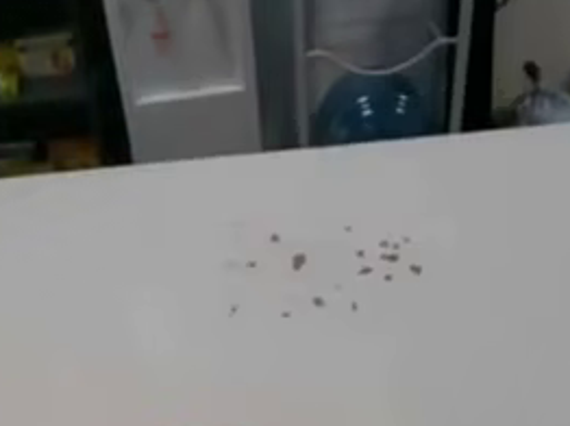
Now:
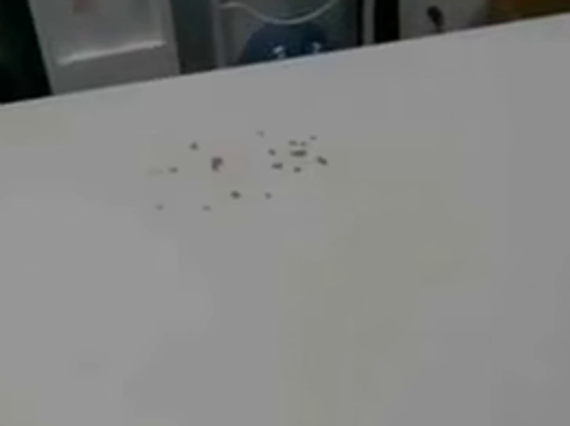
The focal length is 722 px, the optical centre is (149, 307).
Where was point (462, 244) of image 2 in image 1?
out of view
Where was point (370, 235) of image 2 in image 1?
[467, 367]
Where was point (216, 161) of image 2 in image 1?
[298, 259]
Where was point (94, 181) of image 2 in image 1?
[165, 270]
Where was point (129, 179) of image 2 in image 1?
[202, 271]
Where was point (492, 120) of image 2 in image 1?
out of view
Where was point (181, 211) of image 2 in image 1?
[257, 316]
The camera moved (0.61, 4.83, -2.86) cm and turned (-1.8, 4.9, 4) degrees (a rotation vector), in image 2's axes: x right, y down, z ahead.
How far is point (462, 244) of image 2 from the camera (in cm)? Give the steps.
Same point in image 1: out of view, so can't triangulate
Depth by eye ≈ 38.4 cm
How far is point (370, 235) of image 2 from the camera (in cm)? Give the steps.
Same point in image 1: (467, 367)
Lens distortion: small
With the camera's turn undone = (467, 367) rotated by (1.8, -4.9, -4) degrees = (398, 323)
Parallax in y = 323 − 235 = 88 px
Pixels from centre = 323 − 307 = 16 px
Depth = (focal length × move down − pixels from centre × move ahead) ÷ parallax = (722 × 4.83 − 16 × (-2.86)) ÷ 88 = (3487.26 − (-45.76)) ÷ 88 = 3533.02 ÷ 88 = 40.1 cm
